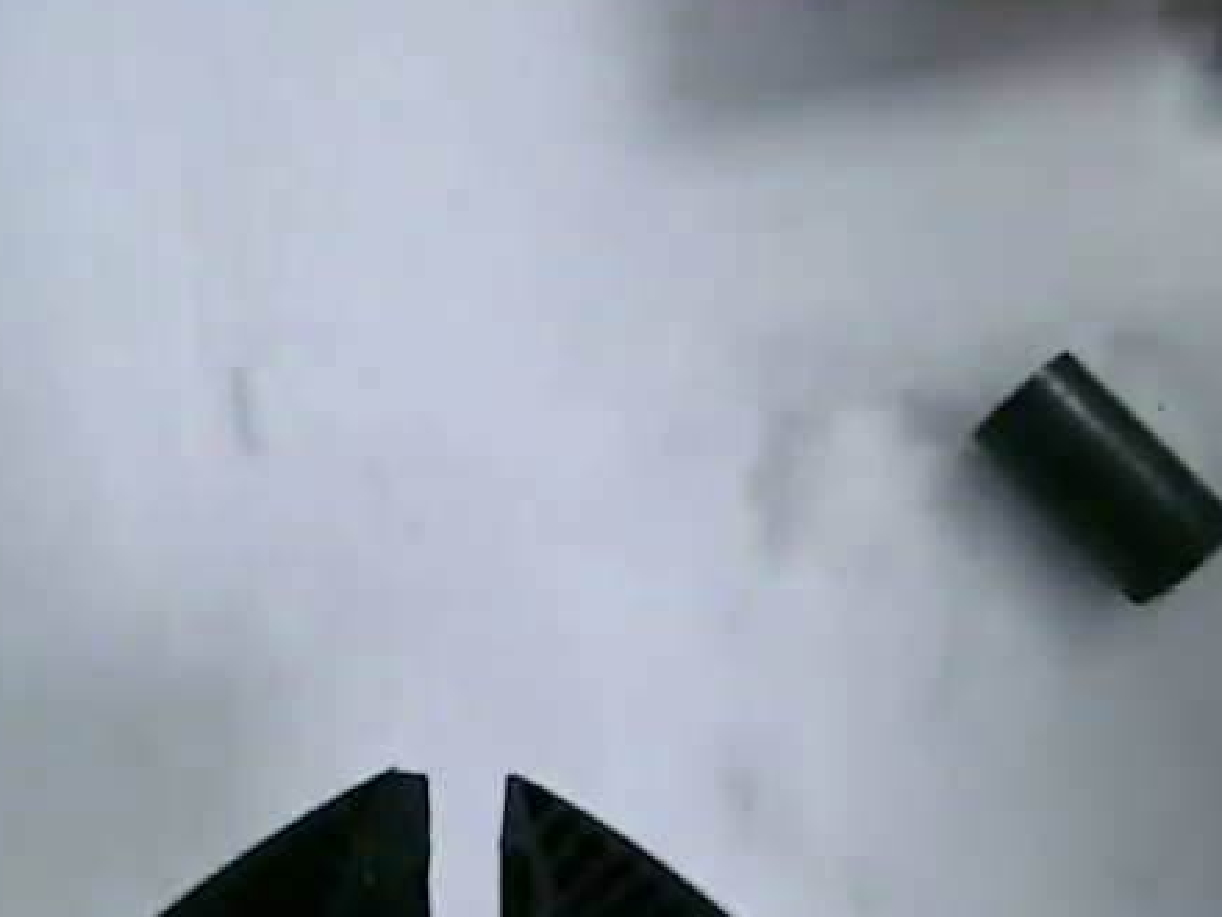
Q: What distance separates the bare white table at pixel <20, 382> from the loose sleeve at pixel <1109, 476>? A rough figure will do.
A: 0.18 m.
